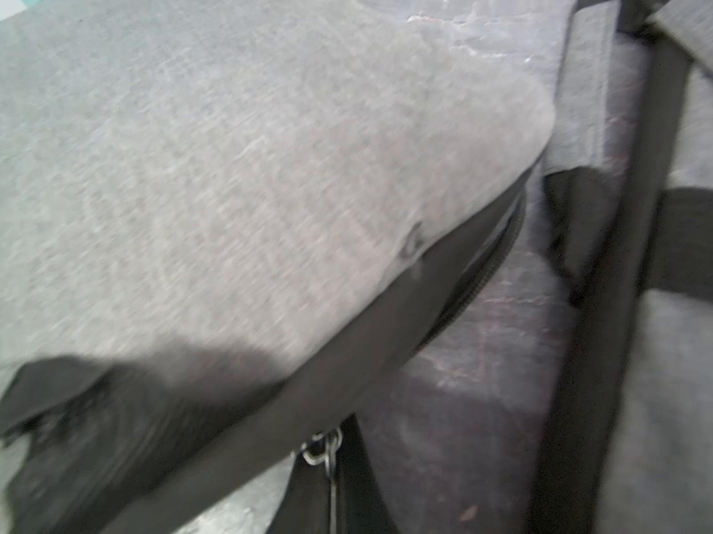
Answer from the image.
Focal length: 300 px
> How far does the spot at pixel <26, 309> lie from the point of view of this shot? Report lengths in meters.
0.068
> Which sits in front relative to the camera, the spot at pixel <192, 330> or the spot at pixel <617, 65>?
spot at pixel <192, 330>
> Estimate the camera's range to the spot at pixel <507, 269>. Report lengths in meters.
0.118
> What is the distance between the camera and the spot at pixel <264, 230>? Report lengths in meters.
0.071
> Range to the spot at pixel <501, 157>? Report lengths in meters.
0.094
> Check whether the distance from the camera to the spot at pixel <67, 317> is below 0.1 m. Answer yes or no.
yes
